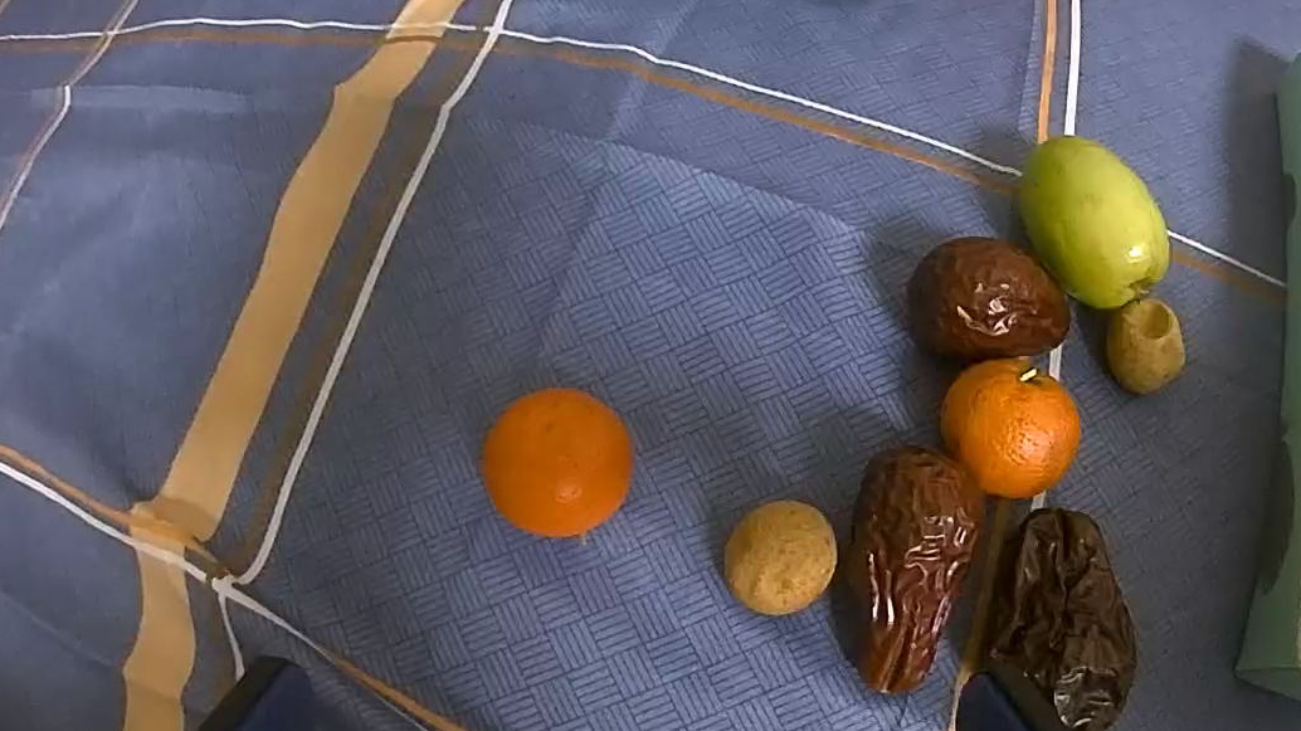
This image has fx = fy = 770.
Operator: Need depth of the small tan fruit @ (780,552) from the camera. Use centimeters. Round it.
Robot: Roughly 17 centimeters.
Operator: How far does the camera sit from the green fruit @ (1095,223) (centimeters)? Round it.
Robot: Roughly 17 centimeters.
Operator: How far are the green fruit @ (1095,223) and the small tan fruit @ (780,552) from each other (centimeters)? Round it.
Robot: Roughly 12 centimeters.
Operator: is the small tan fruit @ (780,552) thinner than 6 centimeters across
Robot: Yes.
